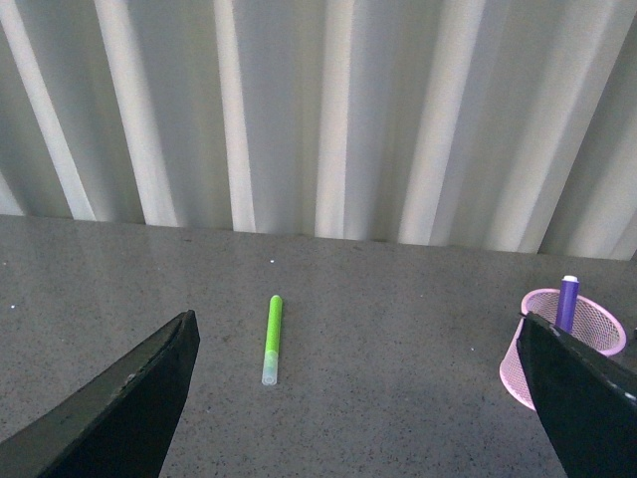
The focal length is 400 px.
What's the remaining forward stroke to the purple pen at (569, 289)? 0.24 meters in the pointing direction.
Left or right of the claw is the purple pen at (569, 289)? Right, no doubt.
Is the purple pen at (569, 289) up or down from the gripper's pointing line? Go down.
